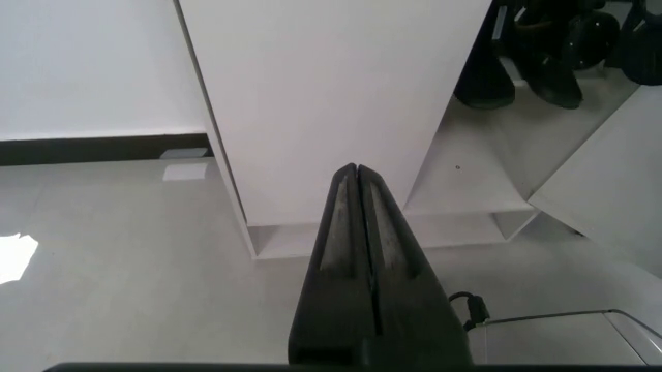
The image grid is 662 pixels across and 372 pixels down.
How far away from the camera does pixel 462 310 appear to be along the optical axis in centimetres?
55.7

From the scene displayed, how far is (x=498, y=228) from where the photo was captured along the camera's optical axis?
0.630 m

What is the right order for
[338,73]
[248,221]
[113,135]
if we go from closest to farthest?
[338,73]
[248,221]
[113,135]

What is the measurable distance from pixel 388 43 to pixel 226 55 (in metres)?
0.142

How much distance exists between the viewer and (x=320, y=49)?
291mm

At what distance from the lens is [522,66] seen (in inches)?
16.51

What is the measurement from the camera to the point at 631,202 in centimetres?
43.9

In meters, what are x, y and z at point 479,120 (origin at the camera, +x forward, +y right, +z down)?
(0.631, 0.280, -0.134)

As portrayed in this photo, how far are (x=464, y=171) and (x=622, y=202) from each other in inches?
8.23

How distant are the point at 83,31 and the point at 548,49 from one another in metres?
0.642

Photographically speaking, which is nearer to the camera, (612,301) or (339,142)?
(339,142)

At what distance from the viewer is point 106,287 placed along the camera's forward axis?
0.542 metres

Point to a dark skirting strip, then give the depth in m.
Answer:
(92, 150), 0.656 m

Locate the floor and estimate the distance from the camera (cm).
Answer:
(124, 269), 56.0 cm

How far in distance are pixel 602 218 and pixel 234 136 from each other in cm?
50.9

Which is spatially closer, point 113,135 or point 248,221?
point 248,221

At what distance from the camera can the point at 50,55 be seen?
20.35 inches

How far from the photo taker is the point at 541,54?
41.4 centimetres

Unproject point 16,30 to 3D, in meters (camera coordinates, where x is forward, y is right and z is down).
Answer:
(0.484, -0.452, -0.233)
